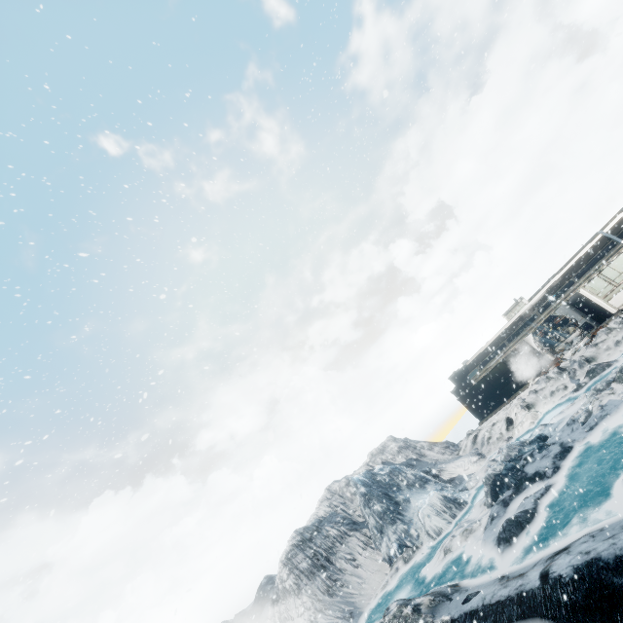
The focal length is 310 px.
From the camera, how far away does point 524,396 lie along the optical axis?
2528cm

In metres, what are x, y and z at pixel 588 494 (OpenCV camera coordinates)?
(9.44, 6.25, 10.62)

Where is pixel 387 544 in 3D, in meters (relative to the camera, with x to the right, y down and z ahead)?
(4.89, 14.92, 19.94)

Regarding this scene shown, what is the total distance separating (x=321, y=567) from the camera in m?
20.3

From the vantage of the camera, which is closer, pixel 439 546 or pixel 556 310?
pixel 439 546

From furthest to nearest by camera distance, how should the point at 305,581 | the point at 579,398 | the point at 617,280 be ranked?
1. the point at 617,280
2. the point at 305,581
3. the point at 579,398

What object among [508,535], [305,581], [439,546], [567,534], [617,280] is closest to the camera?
[567,534]

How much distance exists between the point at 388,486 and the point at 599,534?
1835 centimetres

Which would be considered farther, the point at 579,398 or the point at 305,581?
the point at 305,581

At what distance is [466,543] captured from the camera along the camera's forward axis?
14.0 metres

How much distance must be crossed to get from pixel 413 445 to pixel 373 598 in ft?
46.4

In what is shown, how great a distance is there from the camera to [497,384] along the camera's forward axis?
28484 mm

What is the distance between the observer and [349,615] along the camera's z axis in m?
16.6

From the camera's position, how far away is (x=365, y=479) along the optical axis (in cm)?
2555

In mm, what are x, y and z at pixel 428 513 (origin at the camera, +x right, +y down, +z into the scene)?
(6943, 11956, 18438)

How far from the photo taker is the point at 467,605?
32.1ft

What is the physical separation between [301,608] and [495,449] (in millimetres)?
16320

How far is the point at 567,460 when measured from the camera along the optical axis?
13.1m

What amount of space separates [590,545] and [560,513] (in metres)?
4.12

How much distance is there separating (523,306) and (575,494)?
79.5 ft

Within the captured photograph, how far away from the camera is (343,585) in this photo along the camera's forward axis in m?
19.0

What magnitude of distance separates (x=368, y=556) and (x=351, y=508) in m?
4.96

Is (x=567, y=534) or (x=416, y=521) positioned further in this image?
(x=416, y=521)
